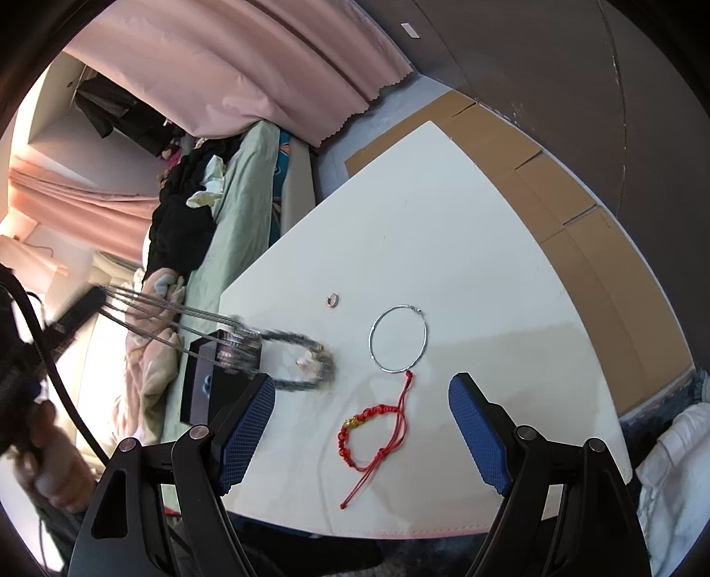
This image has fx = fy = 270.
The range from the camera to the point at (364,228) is 262 millimeters.
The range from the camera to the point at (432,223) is 207 millimeters.
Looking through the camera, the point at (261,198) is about 751 millimeters away.
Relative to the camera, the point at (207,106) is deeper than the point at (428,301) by 777 millimeters.
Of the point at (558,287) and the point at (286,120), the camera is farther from the point at (286,120).
